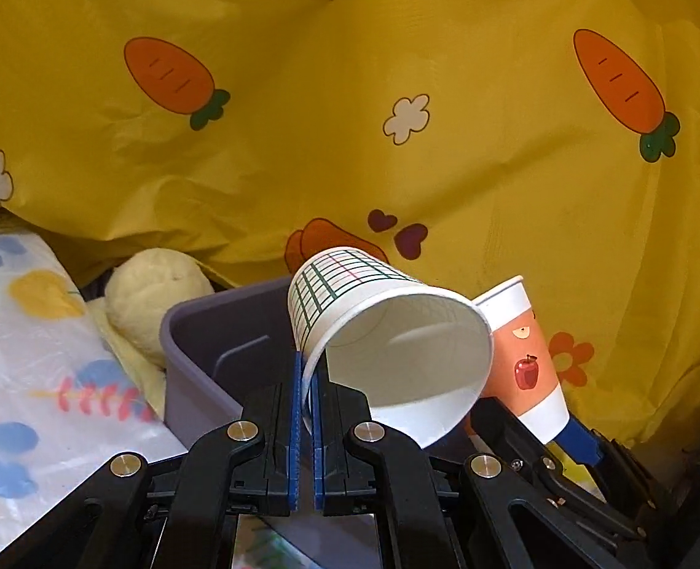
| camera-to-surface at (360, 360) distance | 162 mm |
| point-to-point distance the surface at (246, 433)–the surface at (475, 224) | 403 mm |
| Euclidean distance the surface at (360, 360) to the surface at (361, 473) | 91 mm |
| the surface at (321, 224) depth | 479 mm |
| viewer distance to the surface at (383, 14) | 392 mm |
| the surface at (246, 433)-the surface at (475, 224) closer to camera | the surface at (246, 433) |
